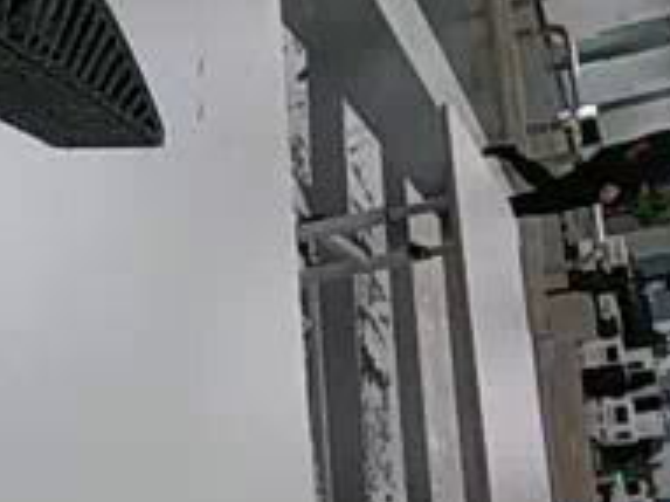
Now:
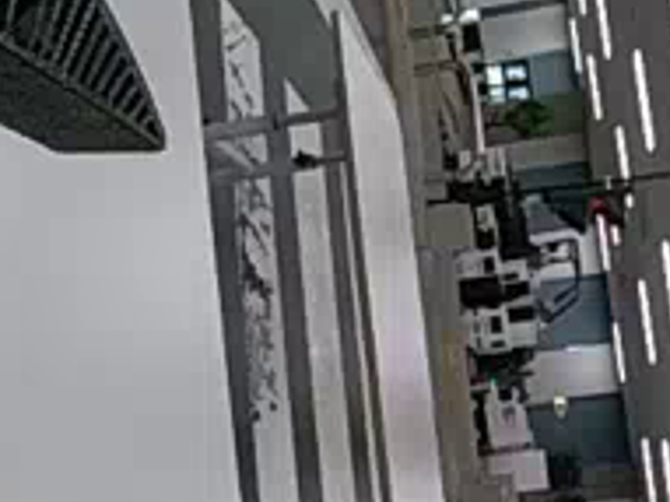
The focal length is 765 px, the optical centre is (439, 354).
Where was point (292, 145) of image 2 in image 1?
[410, 237]
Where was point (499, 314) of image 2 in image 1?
[624, 403]
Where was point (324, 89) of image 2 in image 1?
[439, 180]
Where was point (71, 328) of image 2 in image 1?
[133, 419]
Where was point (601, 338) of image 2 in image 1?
out of view
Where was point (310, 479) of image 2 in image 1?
out of view
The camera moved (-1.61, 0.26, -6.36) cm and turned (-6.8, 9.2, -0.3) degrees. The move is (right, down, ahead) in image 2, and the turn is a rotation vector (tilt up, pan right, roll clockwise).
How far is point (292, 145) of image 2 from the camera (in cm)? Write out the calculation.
Same point in image 1: (410, 237)
Lens distortion: small
Corrected for the turn = (410, 237) rotated by (6.8, -9.2, 0.3) degrees = (283, 138)
Parallax in x = 283 − 292 = -9 px, too small to triangulate
Estimated depth ≈ 361.0 cm
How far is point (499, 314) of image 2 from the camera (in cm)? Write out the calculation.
Same point in image 1: (624, 403)
Lens distortion: small
Corrected for the turn = (624, 403) rotated by (6.8, -9.2, 0.3) degrees = (498, 312)
Parallax in y = 312 − 314 = -2 px, too small to triangulate
Estimated depth ≈ 962.9 cm
